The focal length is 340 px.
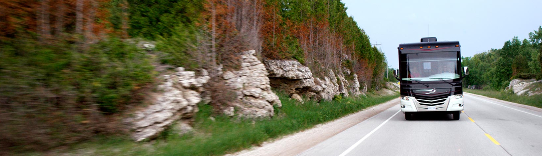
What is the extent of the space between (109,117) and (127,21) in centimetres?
560

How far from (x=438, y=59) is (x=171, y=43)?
10882 millimetres

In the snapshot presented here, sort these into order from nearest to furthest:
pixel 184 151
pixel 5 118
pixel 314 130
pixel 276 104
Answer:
pixel 5 118, pixel 184 151, pixel 314 130, pixel 276 104

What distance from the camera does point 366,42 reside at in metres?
55.5

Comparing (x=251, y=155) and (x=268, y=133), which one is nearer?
(x=251, y=155)

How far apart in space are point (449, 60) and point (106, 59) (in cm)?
1303

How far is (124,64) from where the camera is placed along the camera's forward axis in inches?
345

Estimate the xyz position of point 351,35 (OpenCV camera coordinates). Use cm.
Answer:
(1071, -572, 4567)

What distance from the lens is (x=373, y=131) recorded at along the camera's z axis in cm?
1178

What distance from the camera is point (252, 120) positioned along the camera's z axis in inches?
537

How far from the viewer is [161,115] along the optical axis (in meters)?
9.04

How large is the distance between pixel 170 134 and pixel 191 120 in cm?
162

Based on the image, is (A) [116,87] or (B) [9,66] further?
(A) [116,87]

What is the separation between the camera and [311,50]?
96.0 ft

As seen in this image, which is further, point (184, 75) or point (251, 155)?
point (184, 75)

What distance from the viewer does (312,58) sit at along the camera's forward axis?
28.8m

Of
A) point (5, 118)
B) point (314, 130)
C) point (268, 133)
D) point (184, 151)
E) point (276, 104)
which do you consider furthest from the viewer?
point (276, 104)

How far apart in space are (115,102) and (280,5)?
17535mm

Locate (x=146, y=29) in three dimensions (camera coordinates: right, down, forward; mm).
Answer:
(-4738, -1859, 12943)

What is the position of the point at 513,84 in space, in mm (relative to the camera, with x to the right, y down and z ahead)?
(49653, 1319, 70927)

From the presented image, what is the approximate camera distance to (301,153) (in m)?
8.09

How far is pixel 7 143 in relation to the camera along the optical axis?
5789 millimetres

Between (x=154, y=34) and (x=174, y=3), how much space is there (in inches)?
57.3
